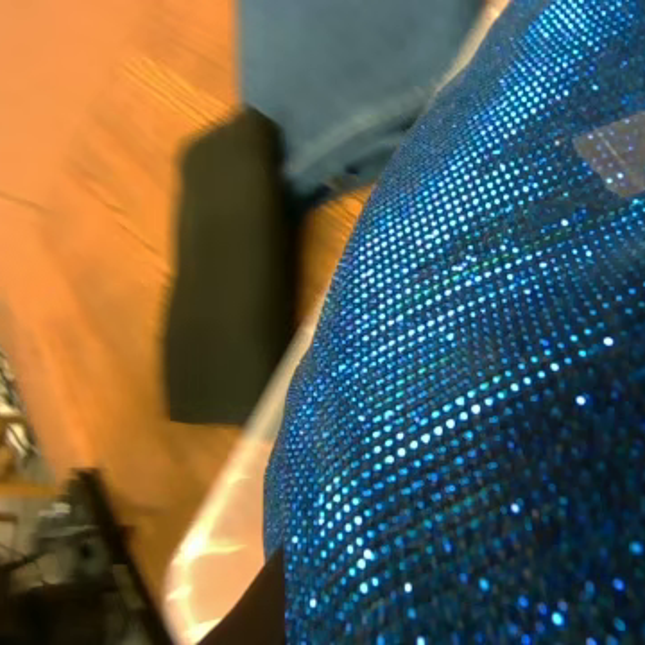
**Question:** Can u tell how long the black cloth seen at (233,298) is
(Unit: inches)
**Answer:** around 9.4 in

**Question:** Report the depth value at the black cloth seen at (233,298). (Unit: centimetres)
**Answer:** around 43.8 cm

